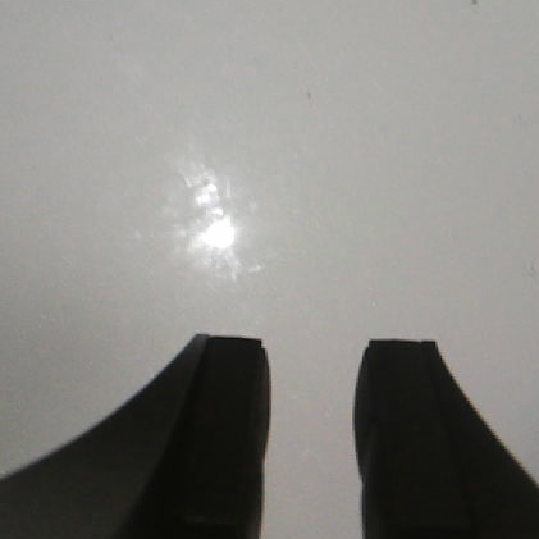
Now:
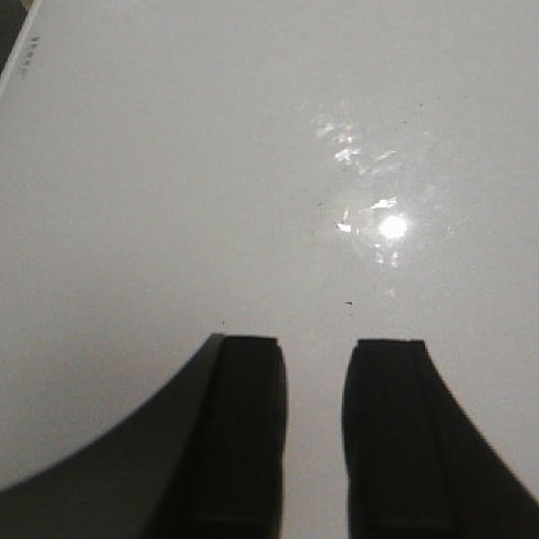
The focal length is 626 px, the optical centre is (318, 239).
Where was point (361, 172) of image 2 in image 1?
hidden
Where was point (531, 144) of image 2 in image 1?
hidden
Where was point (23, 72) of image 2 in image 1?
out of view
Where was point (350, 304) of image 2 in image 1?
out of view
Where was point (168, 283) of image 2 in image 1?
out of view
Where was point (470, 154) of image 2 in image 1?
hidden
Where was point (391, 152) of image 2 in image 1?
hidden
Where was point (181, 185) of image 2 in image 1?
out of view
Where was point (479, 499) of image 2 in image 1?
on the gripper
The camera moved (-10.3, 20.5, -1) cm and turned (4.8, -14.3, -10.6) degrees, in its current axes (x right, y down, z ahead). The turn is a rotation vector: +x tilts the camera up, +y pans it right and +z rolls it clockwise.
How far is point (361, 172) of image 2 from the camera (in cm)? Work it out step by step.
Match in image 1: hidden, so can't triangulate
Depth by eye ≈ 40.2 cm
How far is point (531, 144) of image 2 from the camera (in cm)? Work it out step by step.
Match in image 1: hidden, so can't triangulate
Depth by eye ≈ 39.2 cm
